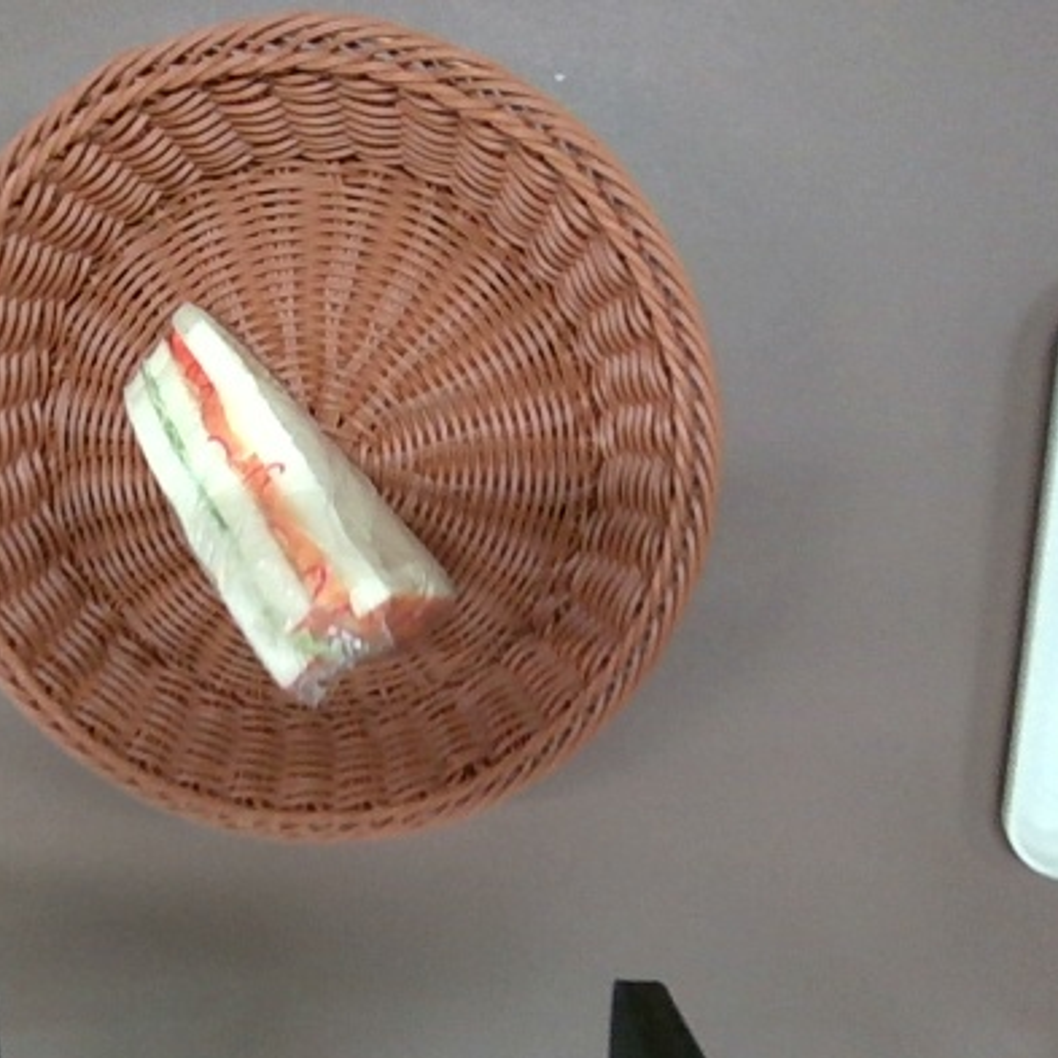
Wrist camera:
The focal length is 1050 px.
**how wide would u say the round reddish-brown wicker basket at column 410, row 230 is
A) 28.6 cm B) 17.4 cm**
A)

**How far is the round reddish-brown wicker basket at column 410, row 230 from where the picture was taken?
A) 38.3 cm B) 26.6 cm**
A)

